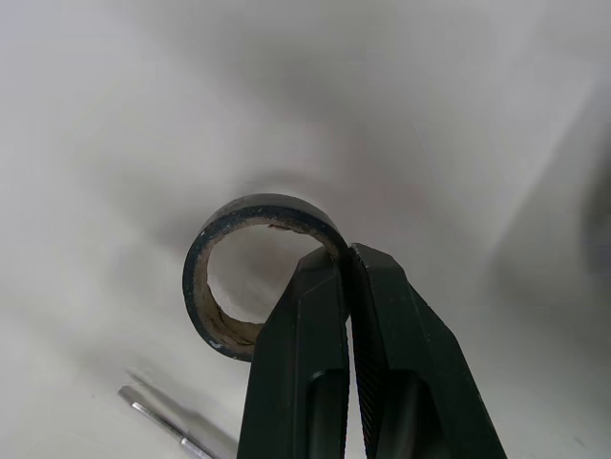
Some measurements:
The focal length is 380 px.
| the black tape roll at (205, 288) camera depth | 0.101 m |
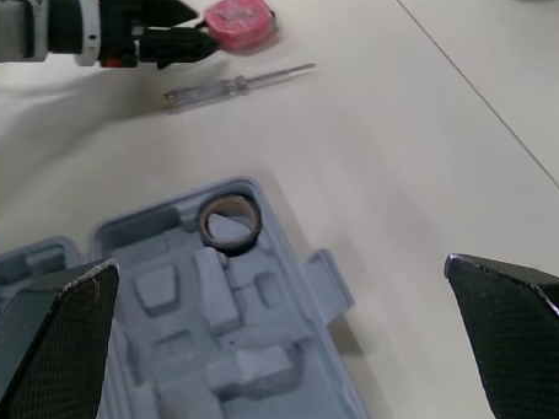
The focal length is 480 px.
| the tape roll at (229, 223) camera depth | 0.325 m |
